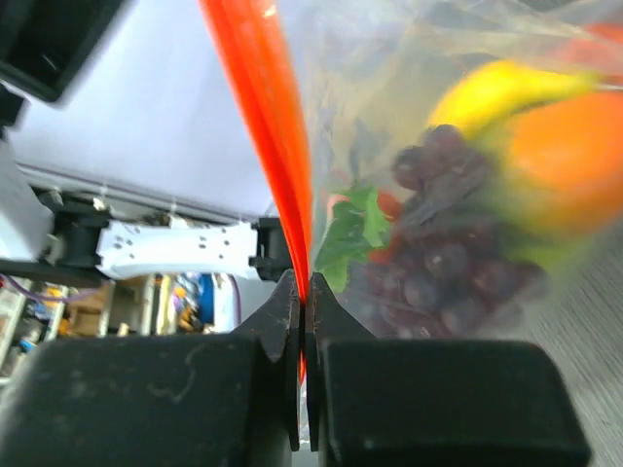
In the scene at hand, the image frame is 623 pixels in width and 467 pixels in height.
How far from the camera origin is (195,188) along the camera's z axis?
76.2 centimetres

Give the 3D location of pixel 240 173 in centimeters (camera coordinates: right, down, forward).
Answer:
(-14.7, -12.1, 77.9)

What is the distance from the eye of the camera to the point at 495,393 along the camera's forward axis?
32 millimetres

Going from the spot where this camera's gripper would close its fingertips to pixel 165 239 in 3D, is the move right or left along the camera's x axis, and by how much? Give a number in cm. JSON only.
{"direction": "left", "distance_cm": 16.7}

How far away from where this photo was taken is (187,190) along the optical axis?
0.756 meters

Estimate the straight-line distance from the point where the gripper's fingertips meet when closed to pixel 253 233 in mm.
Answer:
308

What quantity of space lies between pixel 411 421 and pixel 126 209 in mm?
750

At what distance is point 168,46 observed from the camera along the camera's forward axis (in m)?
0.538

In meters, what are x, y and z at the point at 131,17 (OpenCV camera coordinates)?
(-0.237, -0.283, 0.493)

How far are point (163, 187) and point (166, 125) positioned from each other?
142mm

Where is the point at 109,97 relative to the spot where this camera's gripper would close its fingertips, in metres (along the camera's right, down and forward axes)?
(-0.297, -0.217, 0.407)

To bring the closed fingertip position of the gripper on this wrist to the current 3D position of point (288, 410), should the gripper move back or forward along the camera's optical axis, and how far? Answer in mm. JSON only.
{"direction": "back", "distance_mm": 83}

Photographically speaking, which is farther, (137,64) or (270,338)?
(137,64)

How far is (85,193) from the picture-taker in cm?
63.5

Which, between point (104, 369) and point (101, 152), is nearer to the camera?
point (104, 369)

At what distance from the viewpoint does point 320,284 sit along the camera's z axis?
12.3cm

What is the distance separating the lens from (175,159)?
69.0 cm

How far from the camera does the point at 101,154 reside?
622 millimetres

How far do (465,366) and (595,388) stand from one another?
309 mm

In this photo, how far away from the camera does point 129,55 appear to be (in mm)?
527

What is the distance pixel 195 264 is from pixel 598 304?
0.378 m

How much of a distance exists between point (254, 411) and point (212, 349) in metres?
0.011

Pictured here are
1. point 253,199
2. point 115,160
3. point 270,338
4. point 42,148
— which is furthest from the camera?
point 253,199

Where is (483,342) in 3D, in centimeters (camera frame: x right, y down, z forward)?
(1.6, 1.0, 3.5)

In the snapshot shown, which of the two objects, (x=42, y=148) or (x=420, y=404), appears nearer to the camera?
(x=420, y=404)

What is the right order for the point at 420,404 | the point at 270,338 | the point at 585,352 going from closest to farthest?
the point at 420,404 < the point at 270,338 < the point at 585,352

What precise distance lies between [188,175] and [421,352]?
0.748 metres
